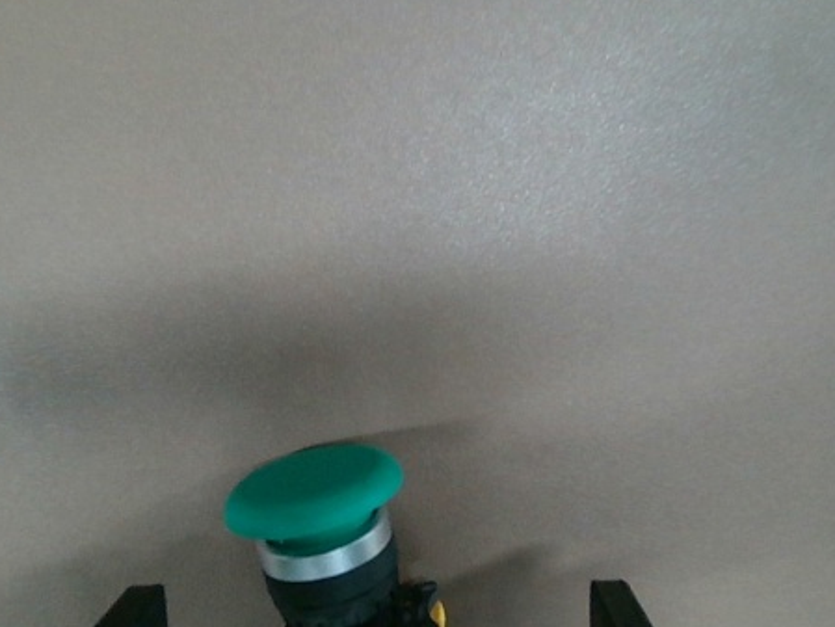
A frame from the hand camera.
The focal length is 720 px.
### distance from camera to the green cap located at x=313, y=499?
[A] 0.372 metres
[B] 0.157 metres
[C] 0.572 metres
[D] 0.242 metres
B

